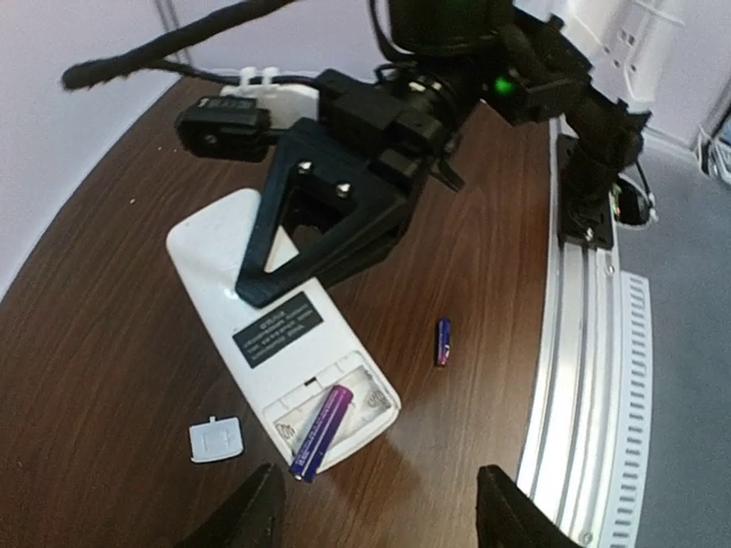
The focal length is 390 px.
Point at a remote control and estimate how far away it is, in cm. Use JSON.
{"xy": [280, 331], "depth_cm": 15.8}
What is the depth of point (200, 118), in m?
0.181
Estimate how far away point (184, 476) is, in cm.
28.4
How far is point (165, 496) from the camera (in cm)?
27.4
